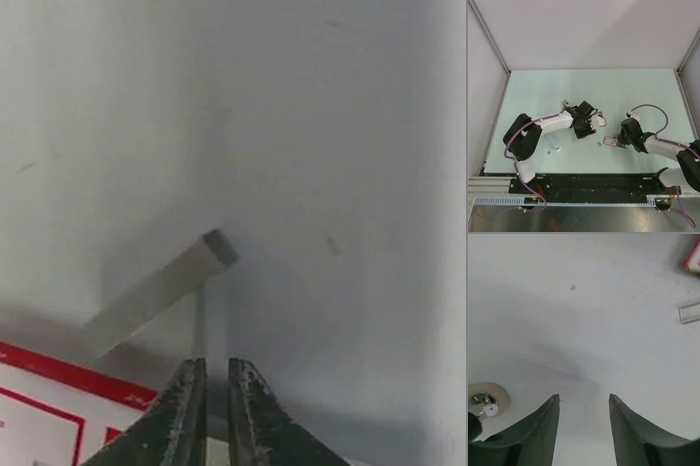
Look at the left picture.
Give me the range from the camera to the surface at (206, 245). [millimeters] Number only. 151
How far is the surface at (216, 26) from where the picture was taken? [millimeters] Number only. 143
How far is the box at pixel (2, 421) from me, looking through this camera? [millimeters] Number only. 161
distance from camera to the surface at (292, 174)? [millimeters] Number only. 143
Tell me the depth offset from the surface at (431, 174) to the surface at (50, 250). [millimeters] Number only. 27
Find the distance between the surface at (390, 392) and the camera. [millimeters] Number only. 143
